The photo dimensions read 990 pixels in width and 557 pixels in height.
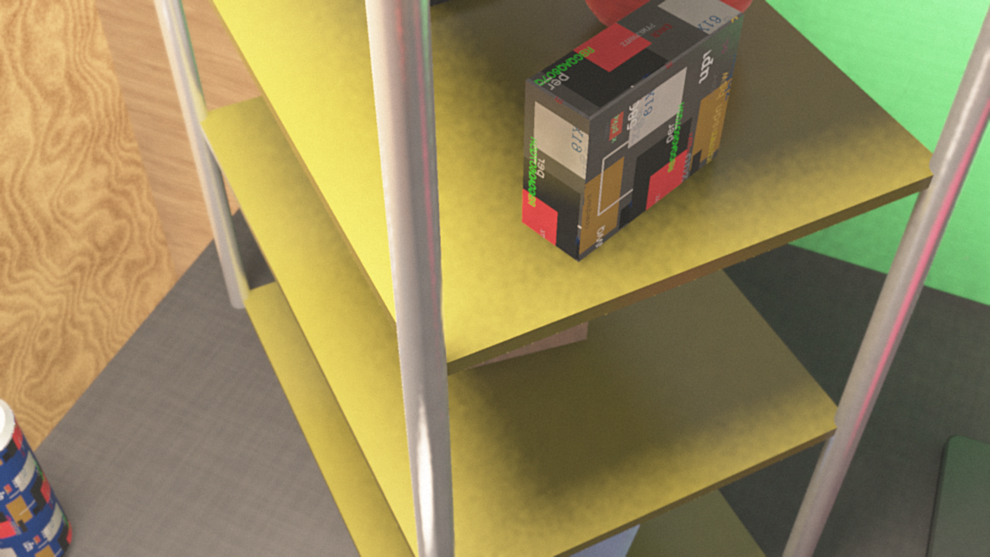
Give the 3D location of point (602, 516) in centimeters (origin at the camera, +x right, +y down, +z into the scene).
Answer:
(5.2, 11.5, 57.4)

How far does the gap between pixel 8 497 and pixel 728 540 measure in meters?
0.443

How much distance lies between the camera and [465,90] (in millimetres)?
510

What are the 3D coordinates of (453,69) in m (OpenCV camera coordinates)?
(-0.018, -0.092, 0.520)

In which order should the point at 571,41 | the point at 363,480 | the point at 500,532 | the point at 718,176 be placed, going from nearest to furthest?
the point at 718,176 → the point at 571,41 → the point at 500,532 → the point at 363,480

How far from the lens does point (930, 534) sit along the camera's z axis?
2.523 feet

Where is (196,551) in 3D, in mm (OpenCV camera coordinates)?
(-194, 177, 768)

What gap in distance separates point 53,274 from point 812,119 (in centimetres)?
92.4

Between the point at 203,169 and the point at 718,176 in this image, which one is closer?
the point at 718,176

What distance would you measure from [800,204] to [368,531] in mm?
414

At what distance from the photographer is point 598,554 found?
0.699 meters

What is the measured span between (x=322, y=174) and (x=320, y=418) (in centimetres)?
38.3

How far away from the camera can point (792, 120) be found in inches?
19.59

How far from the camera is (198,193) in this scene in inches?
87.48

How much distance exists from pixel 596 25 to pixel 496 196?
0.121 meters

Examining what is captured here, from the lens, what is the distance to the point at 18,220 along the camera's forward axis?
1.134 meters

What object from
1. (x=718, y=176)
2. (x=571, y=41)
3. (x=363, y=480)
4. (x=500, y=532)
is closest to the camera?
(x=718, y=176)

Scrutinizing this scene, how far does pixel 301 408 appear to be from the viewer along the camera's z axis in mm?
833

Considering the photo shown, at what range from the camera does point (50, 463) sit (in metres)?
0.812

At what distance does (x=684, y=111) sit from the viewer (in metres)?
0.438

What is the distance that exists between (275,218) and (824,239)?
1.478ft

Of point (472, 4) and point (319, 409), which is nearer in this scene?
point (472, 4)

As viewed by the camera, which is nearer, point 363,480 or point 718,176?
point 718,176
